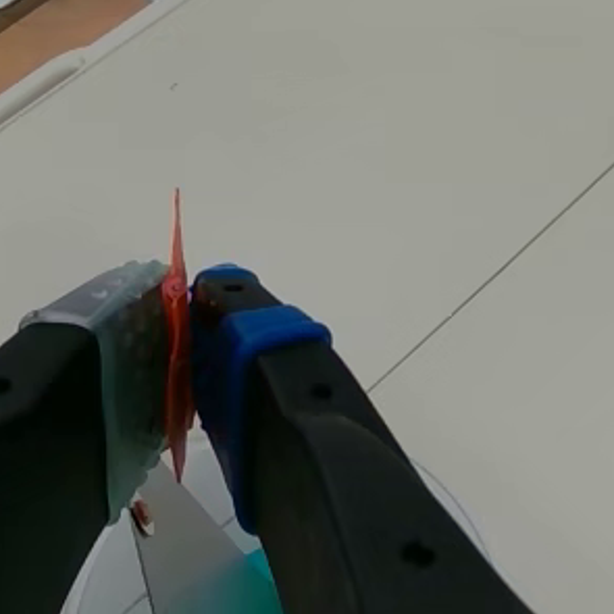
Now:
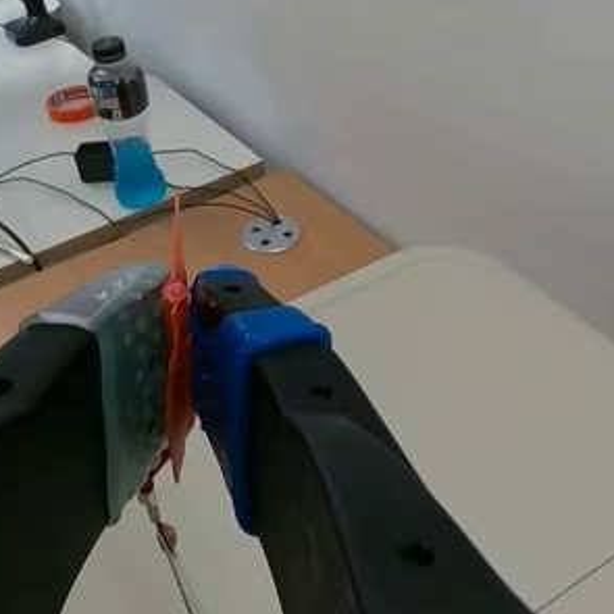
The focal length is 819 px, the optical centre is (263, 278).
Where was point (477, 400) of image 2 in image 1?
[417, 36]
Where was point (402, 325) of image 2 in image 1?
out of view
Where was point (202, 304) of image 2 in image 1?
on the gripper
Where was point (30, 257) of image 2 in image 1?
out of view
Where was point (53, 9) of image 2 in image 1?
out of view
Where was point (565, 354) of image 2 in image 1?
out of view
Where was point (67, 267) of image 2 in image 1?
out of view
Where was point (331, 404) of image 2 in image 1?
on the gripper
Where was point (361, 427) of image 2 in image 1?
on the gripper
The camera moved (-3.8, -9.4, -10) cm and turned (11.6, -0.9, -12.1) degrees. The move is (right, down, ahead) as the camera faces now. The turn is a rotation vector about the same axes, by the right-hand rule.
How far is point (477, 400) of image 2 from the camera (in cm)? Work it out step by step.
In image 1: (417, 36)
Lens distortion: small
With the camera's turn undone = (417, 36) rotated by (-11.6, 0.9, 12.1) degrees = (454, 244)
Parallax in y = 244 − 400 = -156 px
Pixels from centre = 244 − 278 = -34 px
Depth = (focal length × move down − pixels from centre × move ahead) / parallax = (819 × (-9.4) − (-34) × (-10)) / (-156) = (-7698.6 − 340) / (-156) = -8038.6 / (-156) = 51.5 cm
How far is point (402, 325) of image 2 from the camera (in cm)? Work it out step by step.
In image 1: out of view, so can't triangulate
Estimated depth ≈ 56.6 cm
